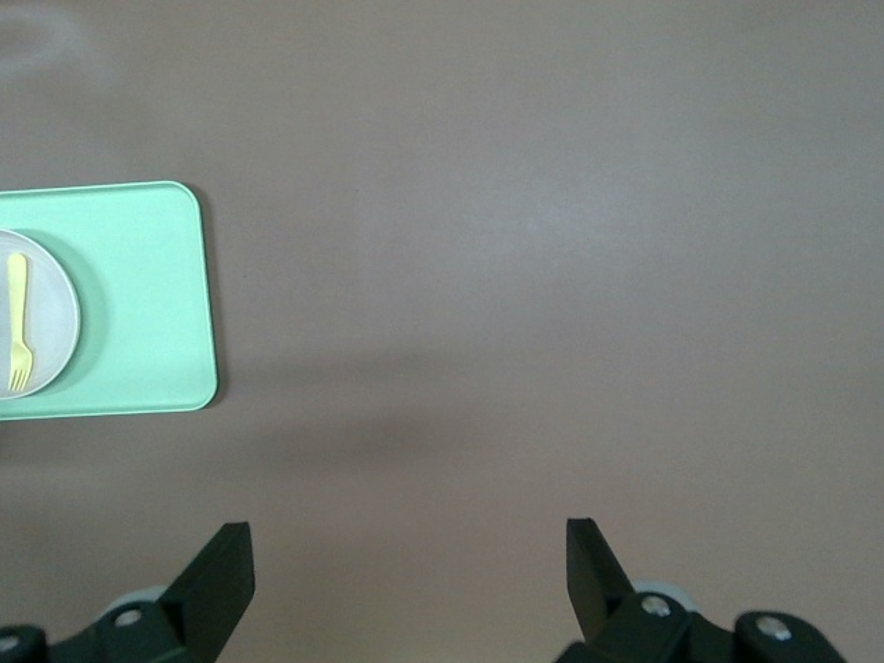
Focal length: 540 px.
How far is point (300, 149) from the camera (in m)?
0.598
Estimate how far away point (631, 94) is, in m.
0.578
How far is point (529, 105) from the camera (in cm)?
58.4
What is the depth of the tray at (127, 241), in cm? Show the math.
Actual size ~ 26.5 cm
Opposite edges: (97, 187), (109, 413)
Size in pixels = sqrt((109 - 97)**2 + (413 - 187)**2) = 226 px
Distance from the camera = focal length * actual size / size in pixels = 540 * 26.5 / 226 = 63.3 cm
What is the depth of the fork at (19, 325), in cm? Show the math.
Actual size ~ 16.0 cm
Opposite edges: (19, 253), (20, 390)
Size in pixels = sqrt((20 - 19)**2 + (390 - 253)**2) = 137 px
Distance from the camera = focal length * actual size / size in pixels = 540 * 16.0 / 137 = 63.1 cm
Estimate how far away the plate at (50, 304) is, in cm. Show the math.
Actual size ~ 16.8 cm
Opposite edges: (40, 245), (40, 388)
Size in pixels = 388 - 245 = 143 px
Distance from the camera = focal length * actual size / size in pixels = 540 * 16.8 / 143 = 63.4 cm
